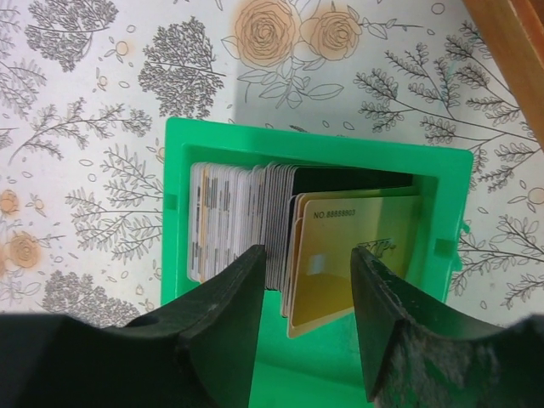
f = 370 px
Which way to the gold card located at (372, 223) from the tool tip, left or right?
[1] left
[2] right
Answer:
2
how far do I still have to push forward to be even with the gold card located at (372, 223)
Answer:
2.2 cm.
